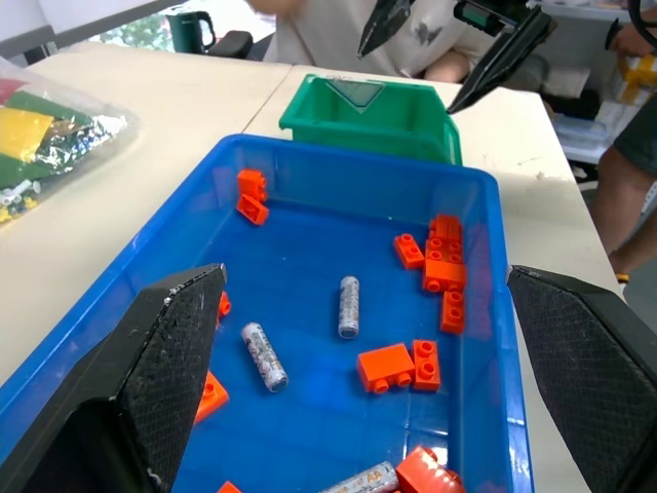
Q1. For this image, determine the depth of the spot at (423, 244). (in mm) Leave out the unit.
A1. 347

Q2. Could you work out the distance between the spot at (229, 44) and the spot at (184, 277)? (in mm) Leave out the unit.
A2. 1096

Q3. Which of the spot at (229, 44) or the spot at (287, 344) is the shorter distance from the camera?
A3. spot at (287, 344)

Q4. If I'm looking through this camera, how far away is the spot at (396, 429)? (in mm) Leave out the unit.
A4. 232

Q5. How far is the spot at (451, 353) located from the spot at (396, 429)? (in mm) Leave out the unit.
A5. 64

